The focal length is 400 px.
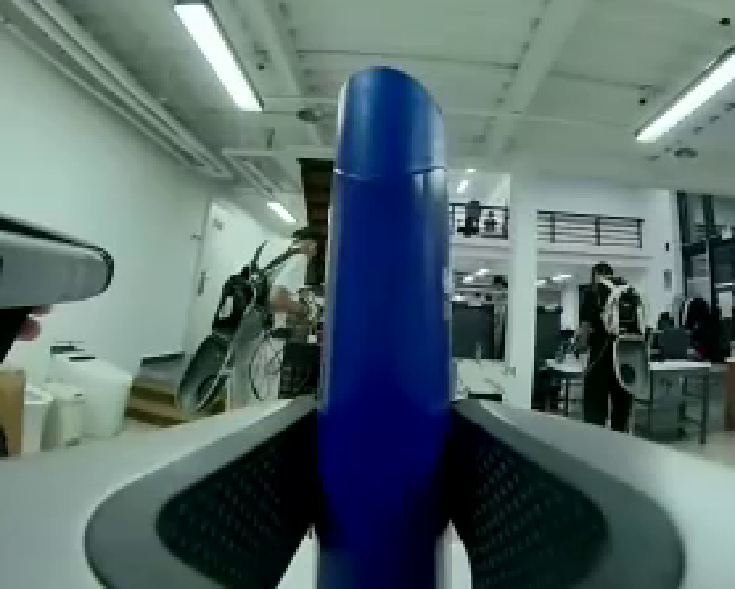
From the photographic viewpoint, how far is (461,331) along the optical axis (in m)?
3.62

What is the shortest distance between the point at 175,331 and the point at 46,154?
2524mm

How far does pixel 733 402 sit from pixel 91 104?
6.57m

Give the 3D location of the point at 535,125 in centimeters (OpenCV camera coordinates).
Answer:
(145.8, -143.2, 304.8)

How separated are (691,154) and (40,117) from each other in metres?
4.79

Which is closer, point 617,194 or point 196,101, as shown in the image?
point 196,101

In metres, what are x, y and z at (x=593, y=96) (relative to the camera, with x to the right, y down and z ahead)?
(1.700, -1.434, 2.454)

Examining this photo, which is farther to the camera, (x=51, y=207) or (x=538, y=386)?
(x=538, y=386)

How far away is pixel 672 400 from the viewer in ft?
10.72

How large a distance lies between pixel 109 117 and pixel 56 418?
2289mm

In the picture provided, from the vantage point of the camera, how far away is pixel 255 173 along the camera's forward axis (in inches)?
168.60

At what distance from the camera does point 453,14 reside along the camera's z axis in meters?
1.86

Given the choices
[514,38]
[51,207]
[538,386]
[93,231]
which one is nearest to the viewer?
[514,38]

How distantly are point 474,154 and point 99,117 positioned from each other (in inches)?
129.51

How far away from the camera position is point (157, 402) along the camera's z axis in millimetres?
3231

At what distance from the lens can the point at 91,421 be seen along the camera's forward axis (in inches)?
96.74

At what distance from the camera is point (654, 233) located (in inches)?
186.91

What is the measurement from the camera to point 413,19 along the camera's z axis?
6.379 ft

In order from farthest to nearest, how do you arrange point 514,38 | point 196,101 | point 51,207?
point 196,101
point 51,207
point 514,38

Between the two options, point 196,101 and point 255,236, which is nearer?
point 196,101

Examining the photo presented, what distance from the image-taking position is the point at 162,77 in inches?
111.02

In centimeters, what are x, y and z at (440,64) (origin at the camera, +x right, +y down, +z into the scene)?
(48.3, -154.4, 236.6)

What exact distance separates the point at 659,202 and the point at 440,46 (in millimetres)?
4483
